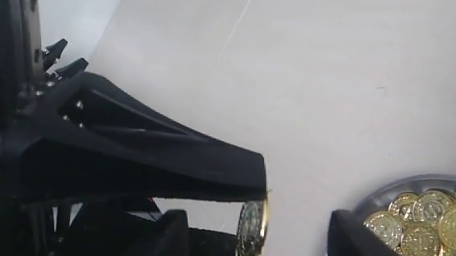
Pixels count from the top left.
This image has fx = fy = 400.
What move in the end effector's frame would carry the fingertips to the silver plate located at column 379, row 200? right 0.117 meters, then down 0.122 meters, then forward 0.226 meters
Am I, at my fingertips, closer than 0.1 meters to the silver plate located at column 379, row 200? nope
